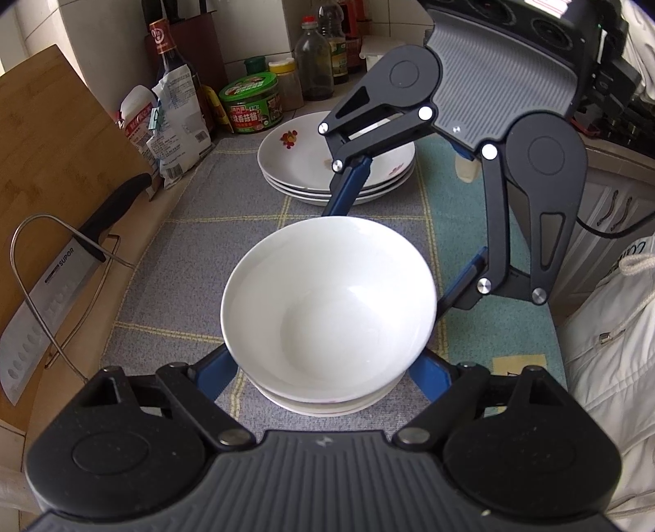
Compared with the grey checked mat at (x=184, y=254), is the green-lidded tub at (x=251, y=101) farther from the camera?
Yes

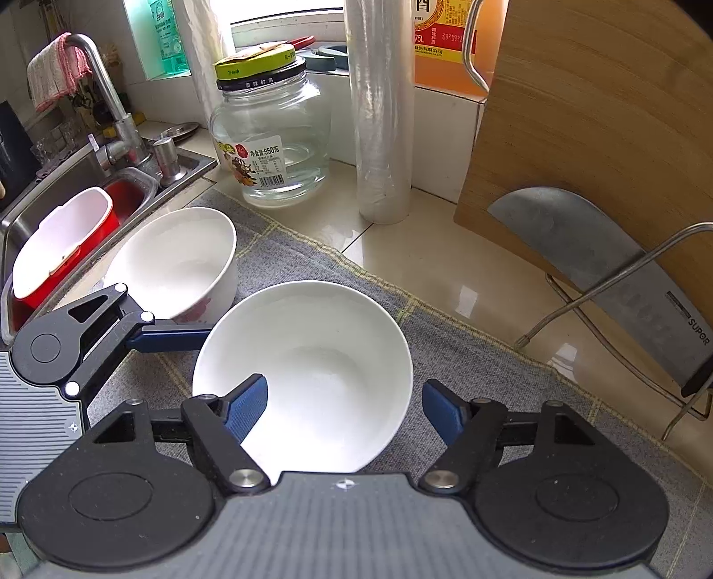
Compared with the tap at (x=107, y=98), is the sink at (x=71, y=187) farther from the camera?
Yes

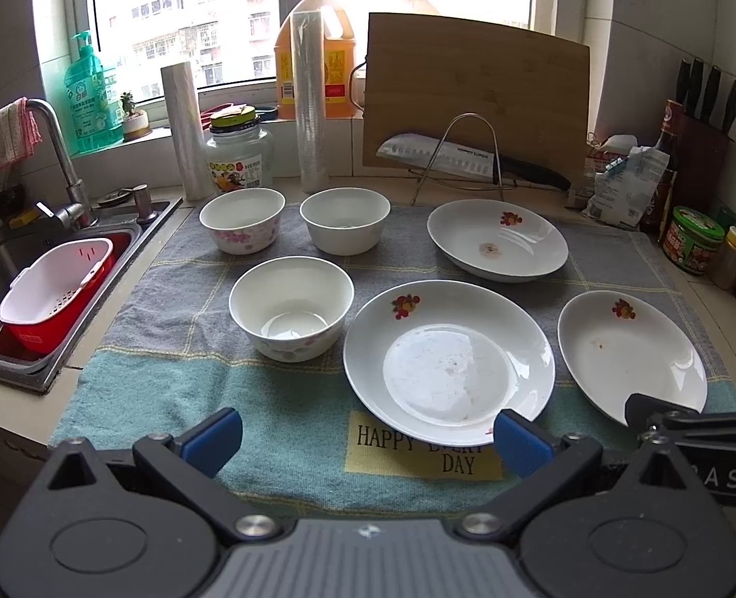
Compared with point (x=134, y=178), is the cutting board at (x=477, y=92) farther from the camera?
No

